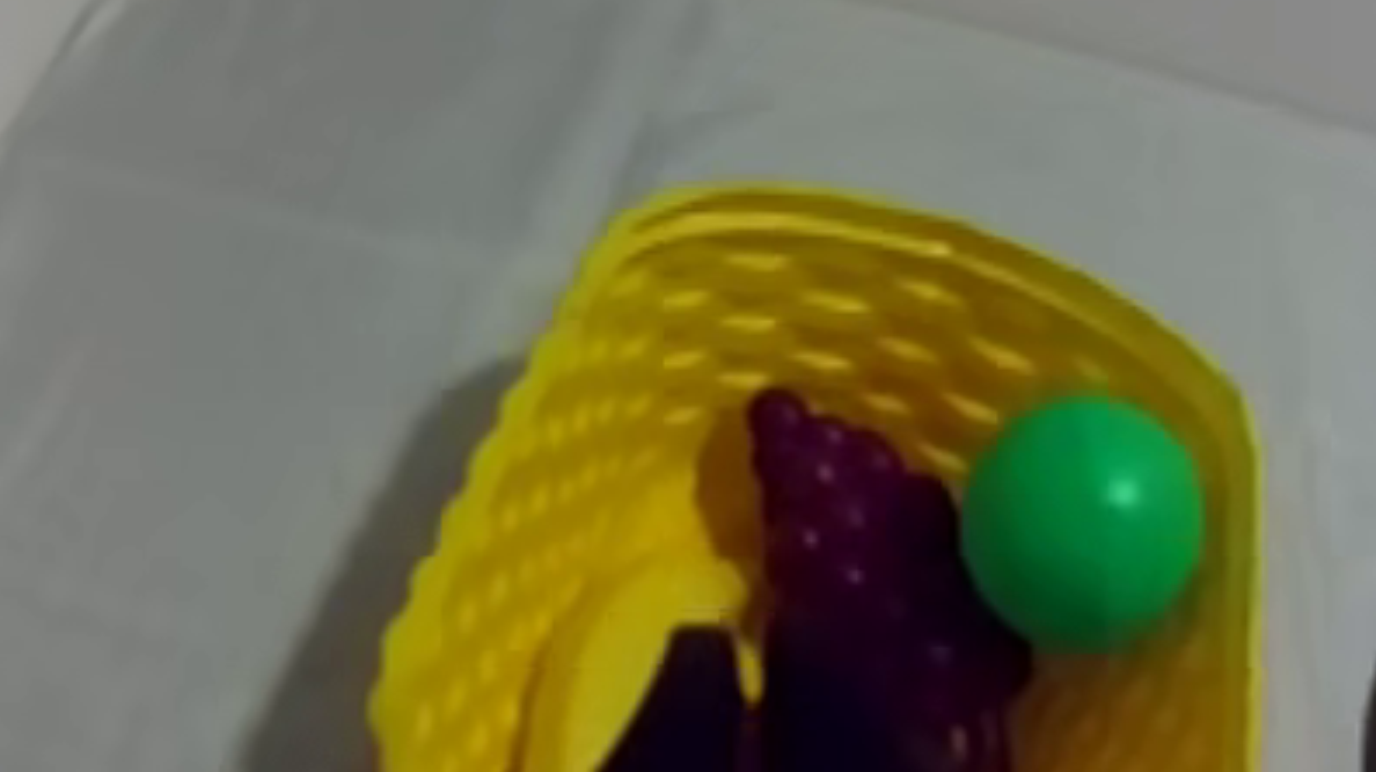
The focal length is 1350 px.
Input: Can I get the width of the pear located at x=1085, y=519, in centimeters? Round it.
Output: 6 centimeters.
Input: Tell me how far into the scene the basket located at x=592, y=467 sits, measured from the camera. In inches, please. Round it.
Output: 15 inches.
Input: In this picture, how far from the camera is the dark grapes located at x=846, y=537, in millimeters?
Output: 375 millimeters.
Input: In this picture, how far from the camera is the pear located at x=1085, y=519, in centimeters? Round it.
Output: 33 centimeters.
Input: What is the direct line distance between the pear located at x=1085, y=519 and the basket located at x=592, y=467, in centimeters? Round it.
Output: 14 centimeters.
